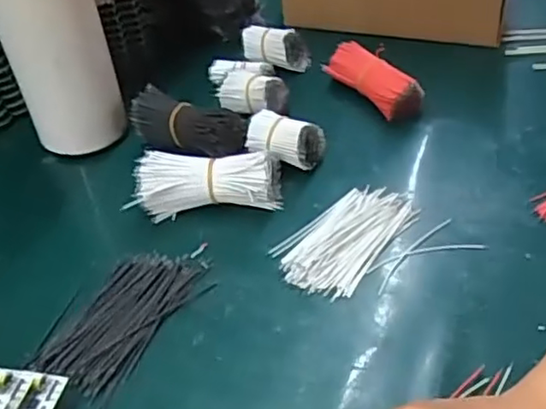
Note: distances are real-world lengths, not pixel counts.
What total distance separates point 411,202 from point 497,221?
0.198ft

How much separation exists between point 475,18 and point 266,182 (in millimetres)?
264

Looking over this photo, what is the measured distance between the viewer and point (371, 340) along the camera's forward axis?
1.172ft

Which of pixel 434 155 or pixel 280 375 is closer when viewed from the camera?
pixel 280 375

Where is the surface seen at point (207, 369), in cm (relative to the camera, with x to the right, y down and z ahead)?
(-3.3, 8.8, 35.7)

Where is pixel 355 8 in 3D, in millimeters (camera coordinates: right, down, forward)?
(76, -181, 559)

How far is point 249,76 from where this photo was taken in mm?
504

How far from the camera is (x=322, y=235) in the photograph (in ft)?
1.332

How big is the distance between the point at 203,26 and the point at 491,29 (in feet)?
0.870

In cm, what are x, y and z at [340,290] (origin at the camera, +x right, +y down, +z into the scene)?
(4.2, 5.2, 38.4)

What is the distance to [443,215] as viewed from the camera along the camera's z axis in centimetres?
41.7

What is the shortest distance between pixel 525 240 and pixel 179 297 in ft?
0.726

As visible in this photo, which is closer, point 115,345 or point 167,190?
point 115,345

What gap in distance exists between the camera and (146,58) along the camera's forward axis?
0.583 metres

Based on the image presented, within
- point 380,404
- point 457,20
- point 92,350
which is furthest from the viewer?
point 457,20

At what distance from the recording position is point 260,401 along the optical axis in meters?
0.341

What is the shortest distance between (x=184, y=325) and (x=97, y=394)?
0.055 m

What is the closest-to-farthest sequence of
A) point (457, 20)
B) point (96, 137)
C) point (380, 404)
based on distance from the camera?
point (380, 404) < point (96, 137) < point (457, 20)

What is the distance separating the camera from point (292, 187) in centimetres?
45.3

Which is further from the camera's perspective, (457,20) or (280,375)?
(457,20)

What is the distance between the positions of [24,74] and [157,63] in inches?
6.29

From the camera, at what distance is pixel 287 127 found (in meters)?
0.454

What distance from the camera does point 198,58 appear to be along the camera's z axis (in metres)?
0.599
